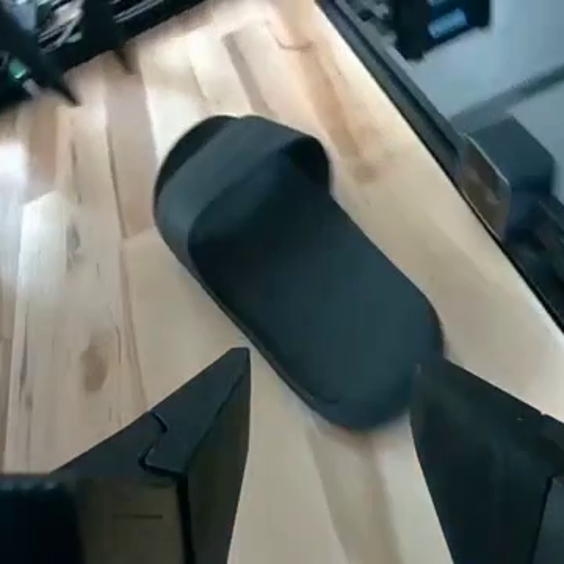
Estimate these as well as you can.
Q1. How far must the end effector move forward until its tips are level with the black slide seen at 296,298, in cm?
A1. Approx. 15.6 cm

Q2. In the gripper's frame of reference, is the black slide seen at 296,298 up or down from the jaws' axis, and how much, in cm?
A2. Down by 4.3 cm

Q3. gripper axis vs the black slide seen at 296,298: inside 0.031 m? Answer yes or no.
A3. No

